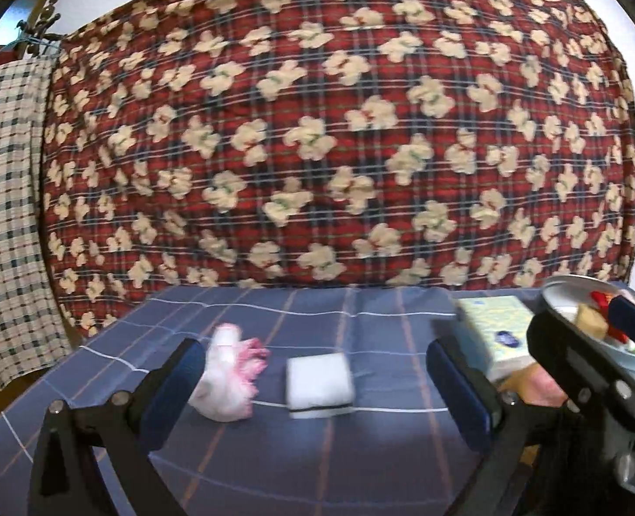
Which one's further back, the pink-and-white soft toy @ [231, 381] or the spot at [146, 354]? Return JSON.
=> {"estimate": "spot at [146, 354]"}
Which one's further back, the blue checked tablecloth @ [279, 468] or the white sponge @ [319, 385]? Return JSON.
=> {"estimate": "white sponge"}
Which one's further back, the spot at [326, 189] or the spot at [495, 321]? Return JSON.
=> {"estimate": "spot at [326, 189]"}
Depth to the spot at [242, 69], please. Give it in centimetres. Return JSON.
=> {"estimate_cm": 36}
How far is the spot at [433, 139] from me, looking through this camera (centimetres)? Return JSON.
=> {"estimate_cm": 36}
